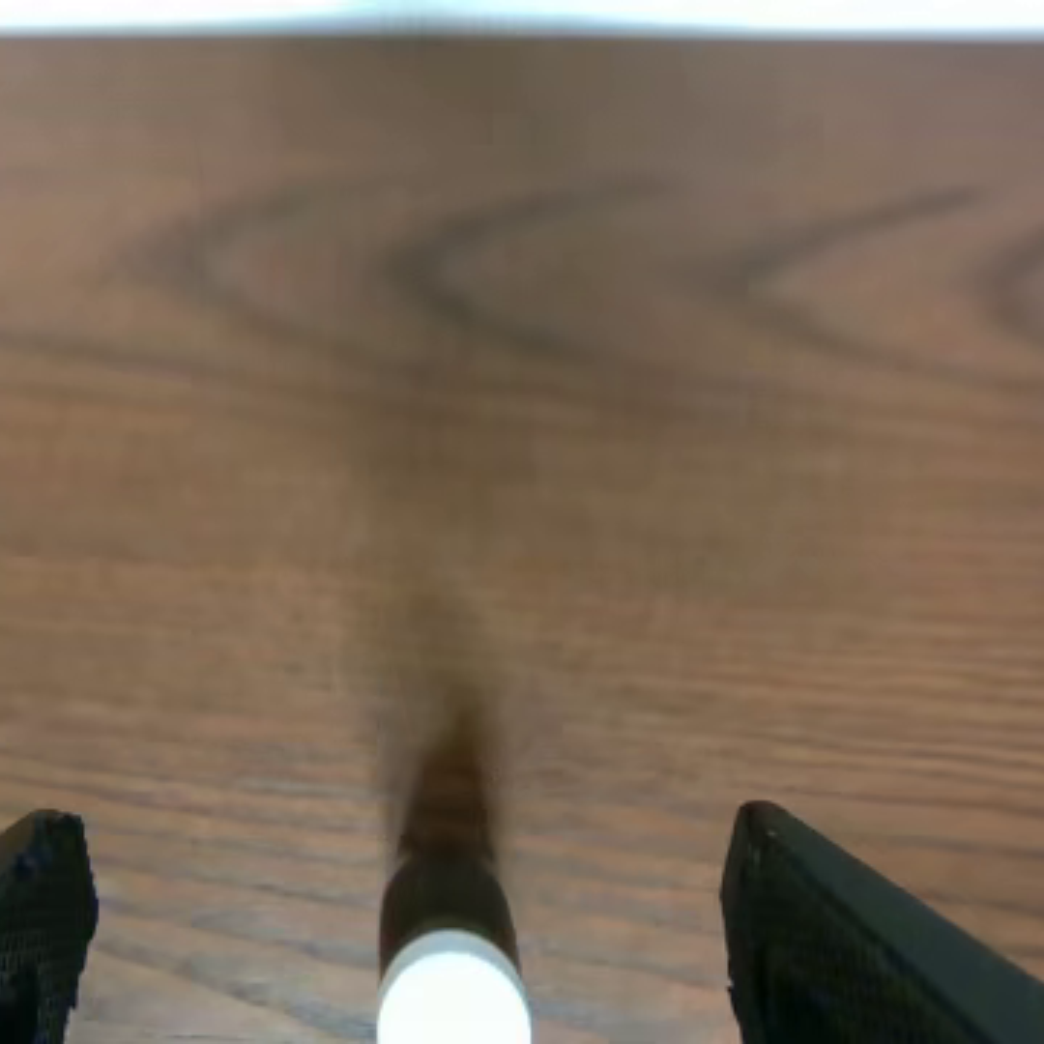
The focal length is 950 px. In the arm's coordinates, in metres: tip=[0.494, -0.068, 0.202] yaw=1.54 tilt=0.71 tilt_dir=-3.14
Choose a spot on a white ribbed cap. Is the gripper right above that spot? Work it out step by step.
White ribbed cap: at (450, 996)
Spot straight below the gripper: (396, 799)
Gap right in the picture ≈ 0.012 m
Gap up in the picture ≈ -0.033 m
Picture right, in the arm's axes = (cos(yaw), sin(yaw)) = (cos(1.54), sin(1.54)) = (0.031, 1.000)
Picture up, in the arm's axes = (-sin(yaw), cos(yaw)) = (-1.000, 0.031)
Move = gap right × picture right + gap up × picture up = 0.012 × (0.031, 1.000) + (-0.033) × (-1.000, 0.031) = (0.033, 0.011) m
Target = tip + move = (0.494, -0.068) + (0.033, 0.011) = (0.527, -0.057) m
Length of the move = √(0.033² + 0.011²) = 0.035 m
Lined up (within 0.02 m)? 0.035 ≥ 0.02, so no
